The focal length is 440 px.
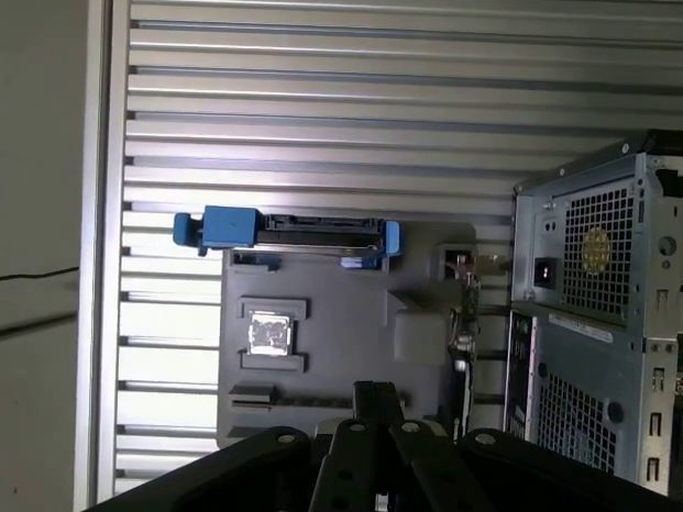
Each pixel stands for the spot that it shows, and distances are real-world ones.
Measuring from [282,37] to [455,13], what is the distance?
152 millimetres

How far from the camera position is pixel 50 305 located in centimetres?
119.3

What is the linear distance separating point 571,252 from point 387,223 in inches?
6.47

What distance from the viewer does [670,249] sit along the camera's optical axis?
0.209m

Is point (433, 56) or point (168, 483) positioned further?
point (433, 56)

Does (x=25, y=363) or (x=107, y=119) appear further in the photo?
(x=25, y=363)

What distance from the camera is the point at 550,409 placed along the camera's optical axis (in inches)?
11.49

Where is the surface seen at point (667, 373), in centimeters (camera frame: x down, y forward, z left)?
(5.7, 20.6, -15.7)

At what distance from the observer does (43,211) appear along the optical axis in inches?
46.87

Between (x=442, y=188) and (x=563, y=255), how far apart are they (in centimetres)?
11.4

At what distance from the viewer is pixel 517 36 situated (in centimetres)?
37.5

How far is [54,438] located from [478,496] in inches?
57.70

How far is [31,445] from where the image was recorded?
1.198m

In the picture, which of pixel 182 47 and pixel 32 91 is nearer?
pixel 182 47

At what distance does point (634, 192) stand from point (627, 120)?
0.180 meters

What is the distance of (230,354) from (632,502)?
32.9 centimetres

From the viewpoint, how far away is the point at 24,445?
119.8cm

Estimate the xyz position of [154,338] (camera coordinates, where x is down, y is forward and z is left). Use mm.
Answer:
(73, 380, 164)

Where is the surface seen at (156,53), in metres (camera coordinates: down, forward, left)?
(-0.177, 0.380, 0.161)

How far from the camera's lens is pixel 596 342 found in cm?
24.4

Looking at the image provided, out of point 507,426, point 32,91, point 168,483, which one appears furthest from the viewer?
point 32,91

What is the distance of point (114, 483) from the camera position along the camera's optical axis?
15.02 inches

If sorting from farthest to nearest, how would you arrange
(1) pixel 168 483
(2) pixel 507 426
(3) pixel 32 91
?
1. (3) pixel 32 91
2. (2) pixel 507 426
3. (1) pixel 168 483
